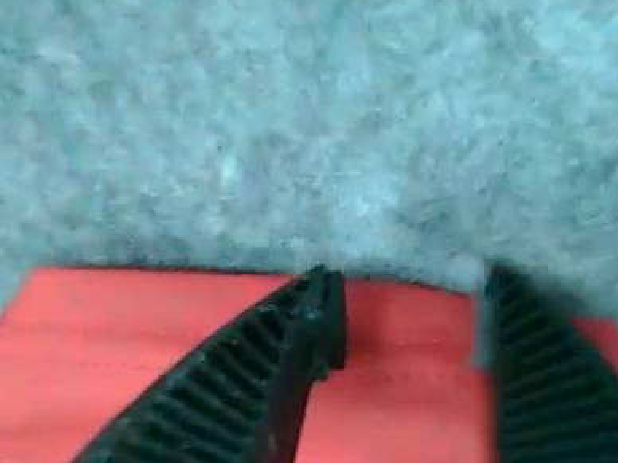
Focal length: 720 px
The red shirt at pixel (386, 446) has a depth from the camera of 14.4 centimetres.
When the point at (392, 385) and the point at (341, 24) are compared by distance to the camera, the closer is the point at (341, 24).
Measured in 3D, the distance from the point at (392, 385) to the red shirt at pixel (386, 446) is 1.3 centimetres.
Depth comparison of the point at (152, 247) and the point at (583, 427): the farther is the point at (152, 247).
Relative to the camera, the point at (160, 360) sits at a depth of 14.6 centimetres.
